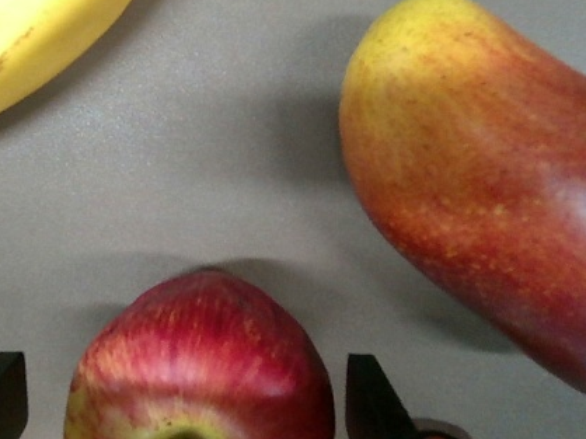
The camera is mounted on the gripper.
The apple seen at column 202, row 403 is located 4cm from the end effector's fingertips.
